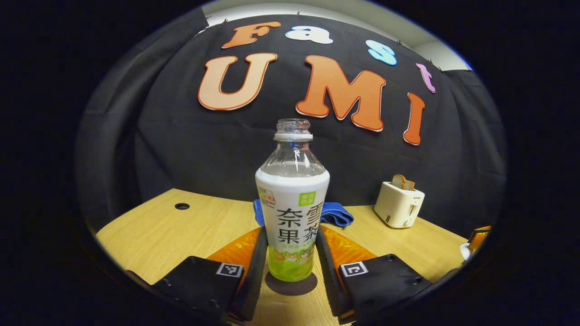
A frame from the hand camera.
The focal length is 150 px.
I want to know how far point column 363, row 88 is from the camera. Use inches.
18.2 in
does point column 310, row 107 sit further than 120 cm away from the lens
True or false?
False
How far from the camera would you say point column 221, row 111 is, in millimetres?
456 mm
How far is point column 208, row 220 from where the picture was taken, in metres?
0.370 m
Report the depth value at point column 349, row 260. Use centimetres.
7.5 cm
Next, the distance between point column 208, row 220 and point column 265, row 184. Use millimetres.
404 mm
